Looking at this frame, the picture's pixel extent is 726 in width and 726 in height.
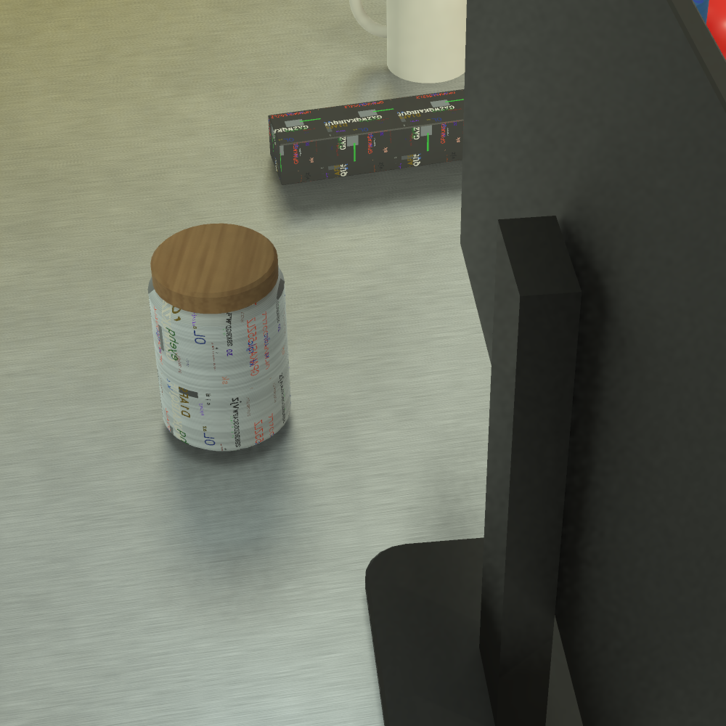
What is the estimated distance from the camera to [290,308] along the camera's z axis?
113.5 cm

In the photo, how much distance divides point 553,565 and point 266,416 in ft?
0.940

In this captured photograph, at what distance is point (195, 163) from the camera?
4.196 ft

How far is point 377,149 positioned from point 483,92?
1.157ft

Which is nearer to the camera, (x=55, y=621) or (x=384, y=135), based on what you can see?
(x=55, y=621)

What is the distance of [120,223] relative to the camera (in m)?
1.217

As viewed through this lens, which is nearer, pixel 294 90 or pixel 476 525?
pixel 476 525

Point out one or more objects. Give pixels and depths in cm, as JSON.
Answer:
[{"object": "box", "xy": [367, 136], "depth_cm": 124.4}]

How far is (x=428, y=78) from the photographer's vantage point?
1.367 m

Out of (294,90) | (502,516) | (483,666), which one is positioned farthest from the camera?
(294,90)

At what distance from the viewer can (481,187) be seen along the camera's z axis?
3.072 feet

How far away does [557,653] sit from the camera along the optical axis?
882mm

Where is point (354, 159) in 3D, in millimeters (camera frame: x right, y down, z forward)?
(-6, -151, 1254)

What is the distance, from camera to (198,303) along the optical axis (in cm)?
95.0

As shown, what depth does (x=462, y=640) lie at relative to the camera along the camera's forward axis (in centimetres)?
88.9

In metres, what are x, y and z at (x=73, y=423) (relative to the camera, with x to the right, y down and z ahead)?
(-0.179, 0.038, 1.046)

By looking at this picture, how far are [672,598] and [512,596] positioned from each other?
219 mm

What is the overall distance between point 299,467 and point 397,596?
0.424 ft
